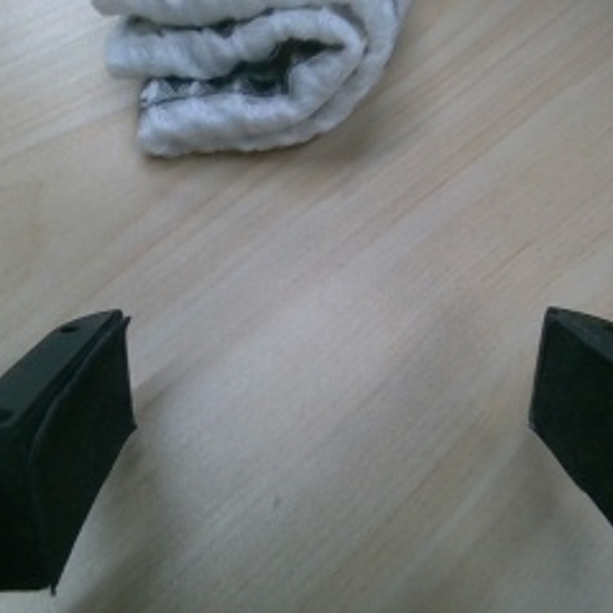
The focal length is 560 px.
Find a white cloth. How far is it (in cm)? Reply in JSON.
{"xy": [256, 70], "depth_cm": 13.1}
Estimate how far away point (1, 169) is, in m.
0.138
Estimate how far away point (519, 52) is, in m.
0.168
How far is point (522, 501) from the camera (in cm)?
11.1
